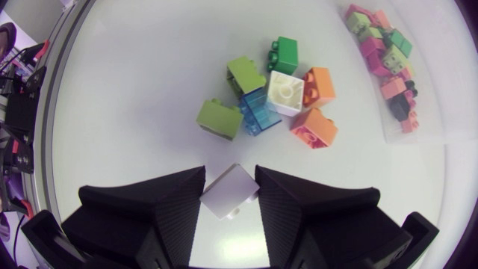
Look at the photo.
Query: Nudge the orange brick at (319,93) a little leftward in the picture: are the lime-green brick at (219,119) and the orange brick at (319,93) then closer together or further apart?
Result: closer together
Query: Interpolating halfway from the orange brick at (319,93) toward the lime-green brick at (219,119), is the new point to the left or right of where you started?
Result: left
